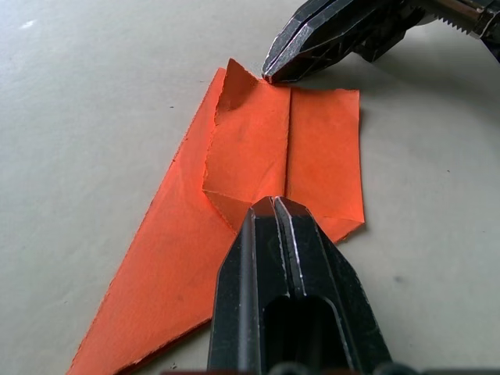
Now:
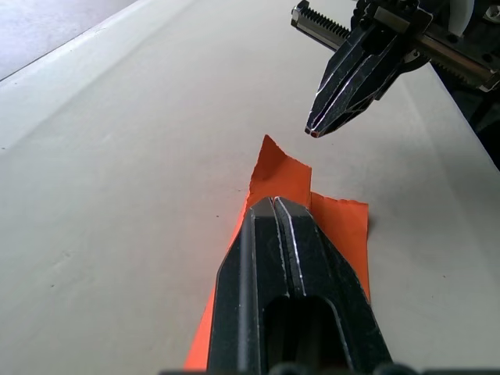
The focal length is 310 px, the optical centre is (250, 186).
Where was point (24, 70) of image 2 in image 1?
out of view
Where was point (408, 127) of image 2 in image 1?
hidden
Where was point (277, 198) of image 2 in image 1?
on the gripper
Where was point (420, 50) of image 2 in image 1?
moved
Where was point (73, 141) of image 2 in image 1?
out of view
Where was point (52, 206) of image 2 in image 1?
out of view
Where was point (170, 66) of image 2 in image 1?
out of view
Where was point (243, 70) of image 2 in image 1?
out of view
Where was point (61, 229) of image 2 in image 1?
out of view
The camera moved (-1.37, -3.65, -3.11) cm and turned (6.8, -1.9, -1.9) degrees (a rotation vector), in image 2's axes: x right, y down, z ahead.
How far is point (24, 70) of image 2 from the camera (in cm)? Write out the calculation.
Match in image 1: out of view, so can't triangulate
Depth ≈ 22.2 cm
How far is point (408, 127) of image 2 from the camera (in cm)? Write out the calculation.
Match in image 1: hidden, so can't triangulate
Depth ≈ 26.4 cm
